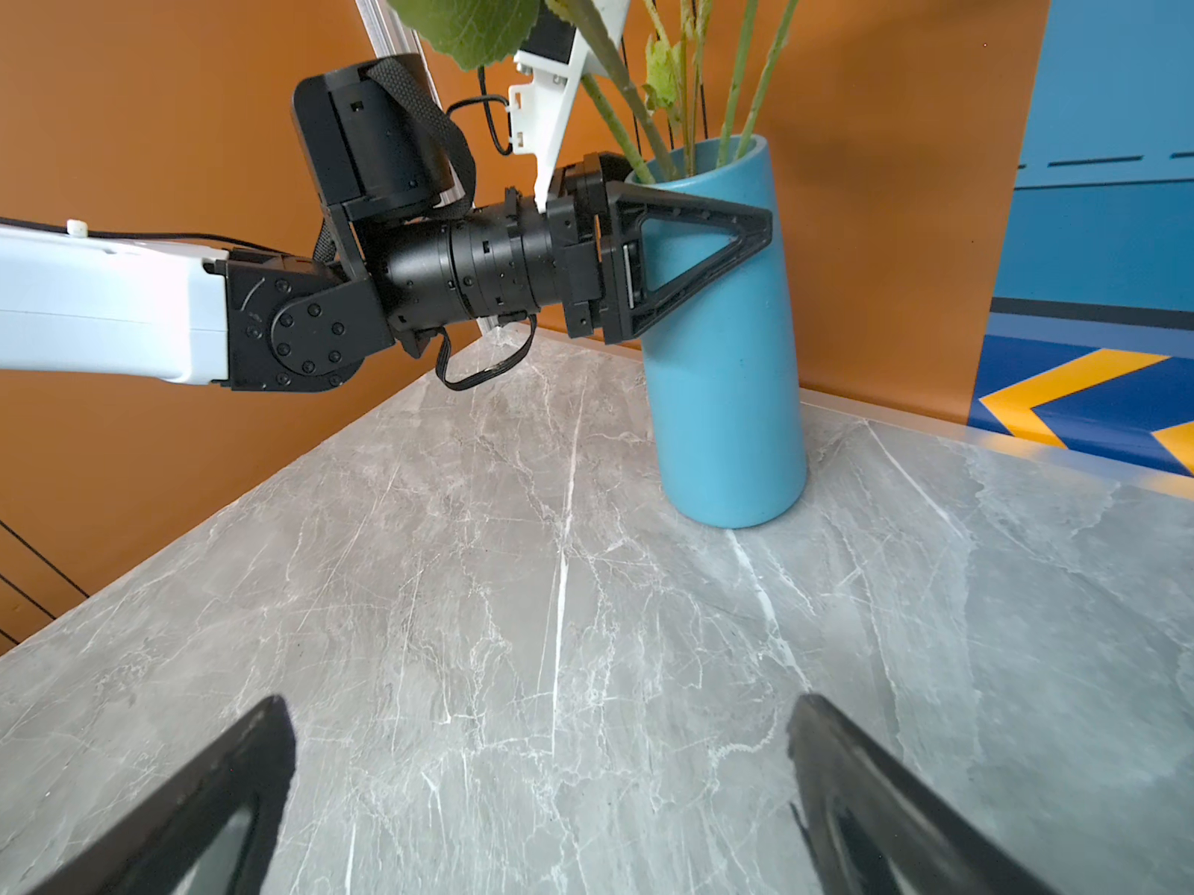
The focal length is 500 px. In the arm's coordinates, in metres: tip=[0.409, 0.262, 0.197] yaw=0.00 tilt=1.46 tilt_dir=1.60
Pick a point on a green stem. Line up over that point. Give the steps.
Green stem: at (604, 45)
Where the gripper would land: below the image
Offset right in the image ≈ 0.060 m
Offset up in the image ≈ 0.214 m
Image right, in the arm's axes = (cos(yaw), sin(yaw)) = (cos(0.00), sin(0.00)) = (1.000, 0.000)
Image up, in the arm's axes = (-sin(yaw), cos(yaw)) = (0.000, 1.000)
Move = offset right × image right + offset up × image up = 0.060 × (1.000, 0.000) + 0.214 × (0.000, 1.000) = (0.060, 0.214) m
Target = tip + move = (0.409, 0.262) + (0.060, 0.214) = (0.469, 0.476) m
Length of the move = √(0.060² + 0.214²) = 0.222 m
Already lined up (within 0.02 m)? 0.222 ≥ 0.02, so no
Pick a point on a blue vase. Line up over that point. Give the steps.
Blue vase: at (719, 352)
Where the gripper would land: below the image
Offset right in the image ≈ 0.093 m
Offset up in the image ≈ 0.209 m
Image right, in the arm's axes = (cos(yaw), sin(yaw)) = (cos(0.00), sin(0.00)) = (1.000, 0.000)
Image up, in the arm's axes = (-sin(yaw), cos(yaw)) = (0.000, 1.000)
Move = offset right × image right + offset up × image up = 0.093 × (1.000, 0.000) + 0.209 × (0.000, 1.000) = (0.093, 0.209) m
Target = tip + move = (0.409, 0.262) + (0.093, 0.209) = (0.502, 0.471) m
Length of the move = √(0.093² + 0.209²) = 0.229 m
Already lined up (within 0.02 m)? 0.229 ≥ 0.02, so no
